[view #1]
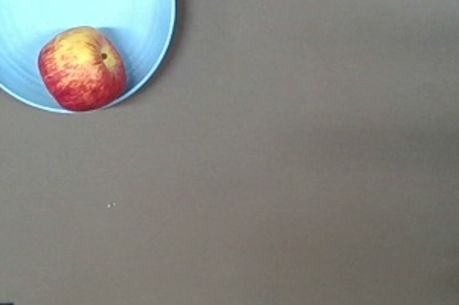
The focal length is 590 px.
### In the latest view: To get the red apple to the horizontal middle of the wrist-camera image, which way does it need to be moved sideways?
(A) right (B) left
A

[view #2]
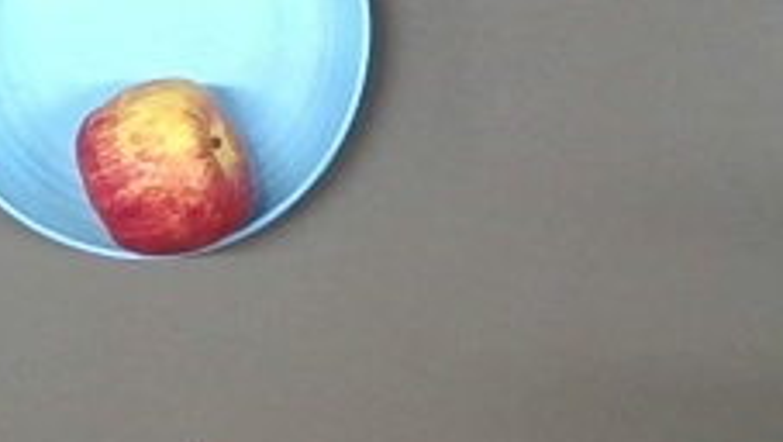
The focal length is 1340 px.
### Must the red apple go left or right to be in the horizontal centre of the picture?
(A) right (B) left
A

